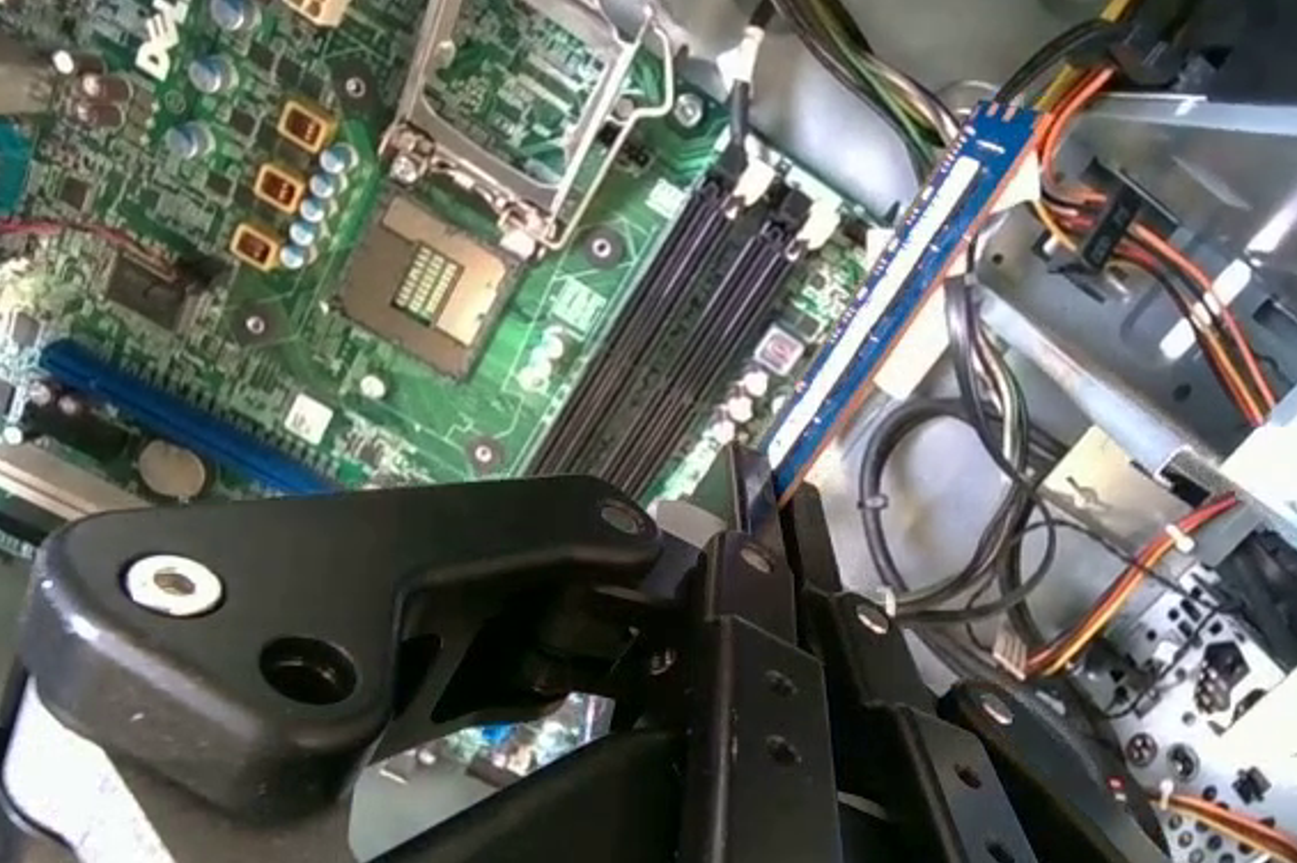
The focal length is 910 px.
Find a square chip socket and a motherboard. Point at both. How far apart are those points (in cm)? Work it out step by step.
Square chip socket: pixel (428, 285), depth ~ 26.3 cm
Motherboard: pixel (324, 237), depth ~ 25.7 cm
Gap across the image ~ 3.0 cm
Depth gap = 26.3 - 25.7 = 0.6 cm
Distance = sqrt(gap across the image**2 + depth gap**2) = sqrt(3.0**2 + 0.6**2) = 3.1 cm
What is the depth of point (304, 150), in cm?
24.6
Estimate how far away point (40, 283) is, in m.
0.263
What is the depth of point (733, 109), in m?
0.236
